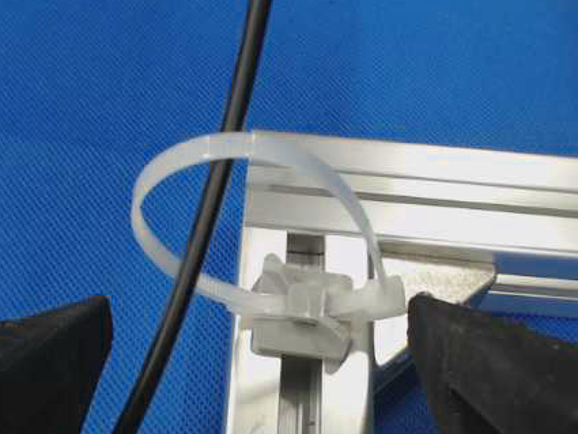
**Question:** Is it more than 8.7 cm from the camera to point (305, 289)? Return a boolean.
**Answer:** true

**Question:** Which of the two, point (155, 211) or point (433, 67), is further from the camera?
**Answer:** point (433, 67)

**Question:** What's the camera depth reading for point (259, 196), in cm? Number only.
**Answer:** 20.0

**Question:** How far does the camera sit from point (157, 91), in cm? Number only.
**Answer:** 25.4

